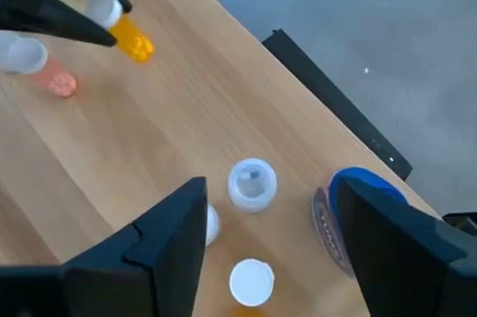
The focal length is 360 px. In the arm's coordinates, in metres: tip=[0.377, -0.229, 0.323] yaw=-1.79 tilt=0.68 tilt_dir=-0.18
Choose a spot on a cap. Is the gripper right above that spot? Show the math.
Cap: pixel (252, 277)
Going straight down, the gripper lands at: (264, 226)
Error right in the image ≈ -0.009 m
Error up in the image ≈ -0.033 m
Image right, in the arm's axes = (cos(yaw), sin(yaw)) = (cos(-1.79), sin(-1.79)) = (-0.217, -0.976)
Image up, in the arm's axes = (-sin(yaw), cos(yaw)) = (0.976, -0.217)
Move = error right × image right + error up × image up = -0.009 × (-0.217, -0.976) + (-0.033) × (0.976, -0.217) = (-0.030, 0.016) m
Target = tip + move = (0.377, -0.229) + (-0.030, 0.016) = (0.347, -0.213) m
Distance to move = √((-0.030)² + 0.016²) = 0.034 m
Lined up (within 0.02 m)? 0.034 ≥ 0.02, so no
